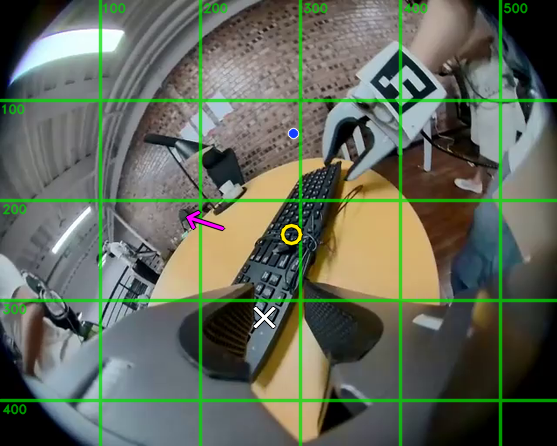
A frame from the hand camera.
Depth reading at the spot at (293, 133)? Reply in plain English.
Looking through the camera, the spot at (293, 133) is about 138.5 centimeters away.
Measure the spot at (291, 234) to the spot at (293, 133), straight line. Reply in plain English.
The spot at (291, 234) and the spot at (293, 133) are 157.3 centimeters apart.
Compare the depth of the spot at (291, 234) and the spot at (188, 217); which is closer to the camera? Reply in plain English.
Between the spot at (291, 234) and the spot at (188, 217), the one closer to the camera is the spot at (291, 234).
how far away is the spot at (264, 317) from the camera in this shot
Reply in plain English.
The spot at (264, 317) lies at roughly 14.8 centimeters from the camera.
